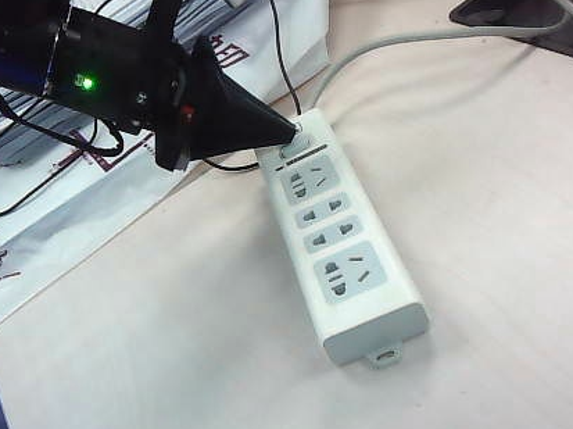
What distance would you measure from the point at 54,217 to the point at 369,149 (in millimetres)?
265

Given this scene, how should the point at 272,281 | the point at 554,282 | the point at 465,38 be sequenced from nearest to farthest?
the point at 554,282 < the point at 272,281 < the point at 465,38

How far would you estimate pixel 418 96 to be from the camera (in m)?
0.486

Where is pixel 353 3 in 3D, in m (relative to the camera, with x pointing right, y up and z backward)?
(0.063, 0.200, -0.621)

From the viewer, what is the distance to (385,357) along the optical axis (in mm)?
337

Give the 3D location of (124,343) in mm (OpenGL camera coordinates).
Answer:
(-109, -87, -414)

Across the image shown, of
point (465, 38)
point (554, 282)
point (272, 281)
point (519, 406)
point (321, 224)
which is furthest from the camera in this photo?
point (465, 38)

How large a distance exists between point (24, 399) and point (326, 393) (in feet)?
0.705

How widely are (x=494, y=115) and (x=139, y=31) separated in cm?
23.9

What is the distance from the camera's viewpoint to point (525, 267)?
0.348m

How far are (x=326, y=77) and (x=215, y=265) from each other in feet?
0.659

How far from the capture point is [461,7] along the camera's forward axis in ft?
1.789

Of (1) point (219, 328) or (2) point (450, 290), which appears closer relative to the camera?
(2) point (450, 290)

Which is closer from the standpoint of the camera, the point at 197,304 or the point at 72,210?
the point at 197,304

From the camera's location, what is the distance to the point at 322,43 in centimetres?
53.9

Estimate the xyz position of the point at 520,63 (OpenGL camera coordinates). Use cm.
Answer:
(16.7, 10.7, -47.0)

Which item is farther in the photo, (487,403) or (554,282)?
(554,282)

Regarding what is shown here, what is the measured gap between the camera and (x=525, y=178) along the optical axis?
1.287 feet

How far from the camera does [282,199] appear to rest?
403 mm

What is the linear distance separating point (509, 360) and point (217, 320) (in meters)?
0.177

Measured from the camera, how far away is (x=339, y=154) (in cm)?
41.5

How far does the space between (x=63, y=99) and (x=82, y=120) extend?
0.229 m

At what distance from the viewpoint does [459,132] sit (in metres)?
0.441
